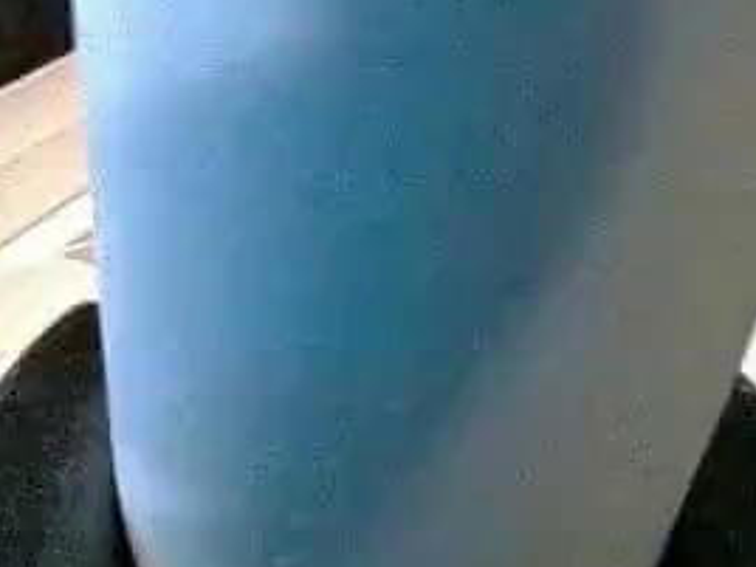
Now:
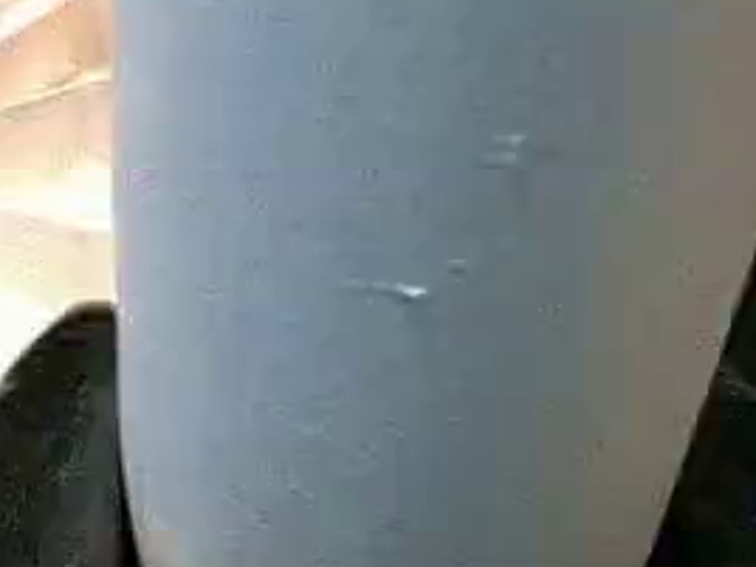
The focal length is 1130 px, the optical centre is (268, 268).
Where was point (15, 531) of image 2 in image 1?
on the gripper
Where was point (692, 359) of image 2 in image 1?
on the gripper
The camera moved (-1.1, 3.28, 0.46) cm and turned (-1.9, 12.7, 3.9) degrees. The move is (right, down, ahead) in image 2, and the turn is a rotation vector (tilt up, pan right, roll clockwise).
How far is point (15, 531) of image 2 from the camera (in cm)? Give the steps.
Match in image 1: it moves with the camera, so can't triangulate
Estimated depth ≈ 6.5 cm
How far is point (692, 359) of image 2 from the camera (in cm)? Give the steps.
Match in image 1: it moves with the camera, so can't triangulate
Estimated depth ≈ 6.2 cm
